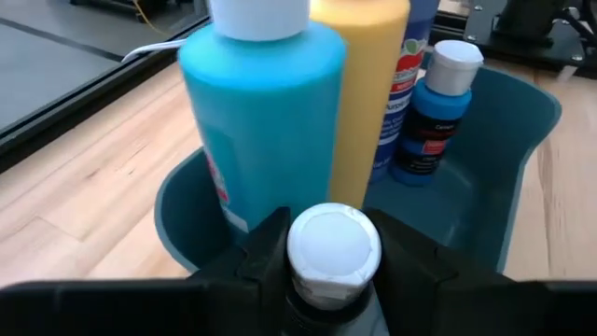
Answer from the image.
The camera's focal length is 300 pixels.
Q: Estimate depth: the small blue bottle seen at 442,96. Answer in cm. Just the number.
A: 18
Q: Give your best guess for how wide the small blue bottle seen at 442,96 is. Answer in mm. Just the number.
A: 32
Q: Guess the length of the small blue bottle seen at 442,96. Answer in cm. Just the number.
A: 10
